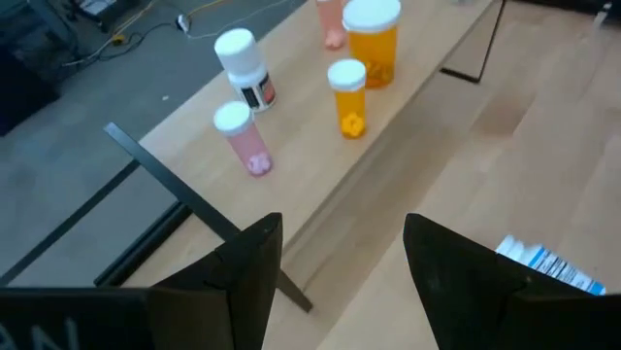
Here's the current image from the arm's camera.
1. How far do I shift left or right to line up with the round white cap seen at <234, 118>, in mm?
66 left
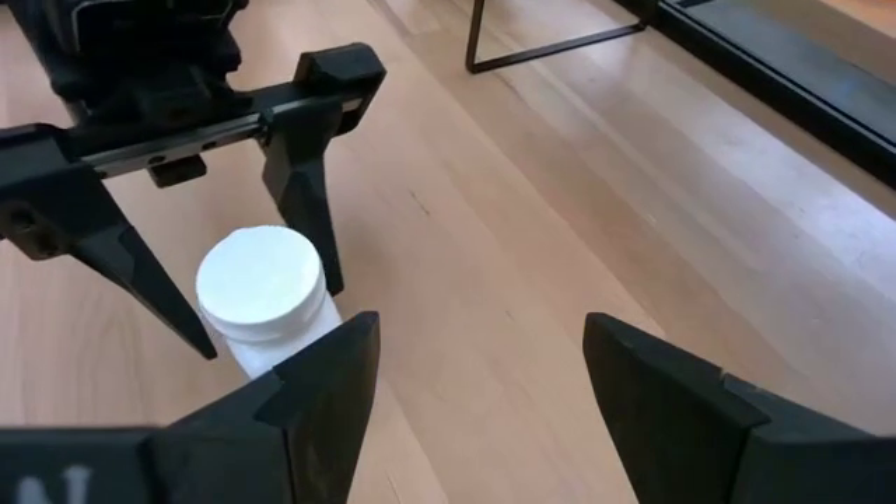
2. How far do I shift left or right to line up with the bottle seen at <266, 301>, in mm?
66 left
